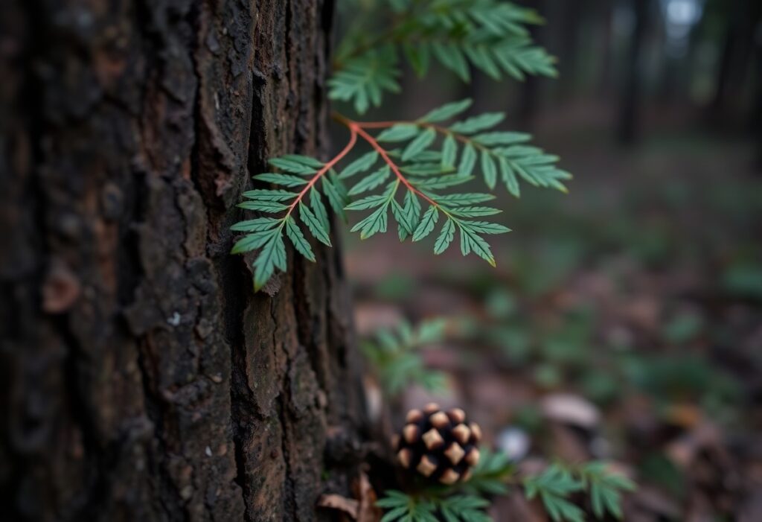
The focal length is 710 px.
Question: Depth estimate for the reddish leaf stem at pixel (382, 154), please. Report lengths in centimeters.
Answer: about 30.6 cm

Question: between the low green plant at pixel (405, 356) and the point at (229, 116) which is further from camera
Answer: the low green plant at pixel (405, 356)

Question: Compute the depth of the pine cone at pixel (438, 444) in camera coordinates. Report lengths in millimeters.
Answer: about 337 mm

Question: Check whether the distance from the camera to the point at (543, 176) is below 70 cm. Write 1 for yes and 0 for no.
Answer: 1

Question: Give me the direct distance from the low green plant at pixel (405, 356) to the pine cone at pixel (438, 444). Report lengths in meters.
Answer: about 0.114 m

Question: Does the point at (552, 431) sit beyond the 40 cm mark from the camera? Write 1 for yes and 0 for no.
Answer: 1

